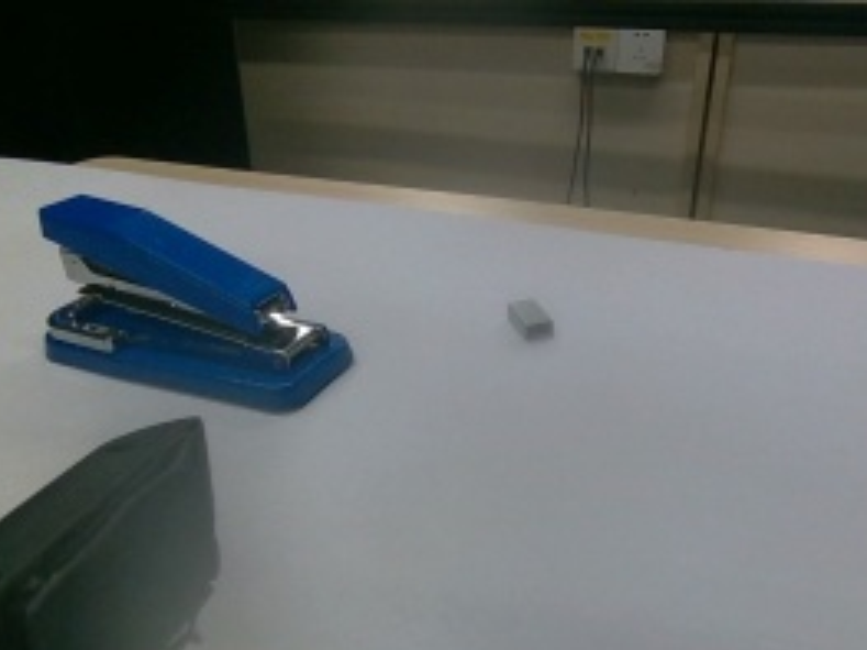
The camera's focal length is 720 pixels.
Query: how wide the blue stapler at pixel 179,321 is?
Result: around 0.059 m
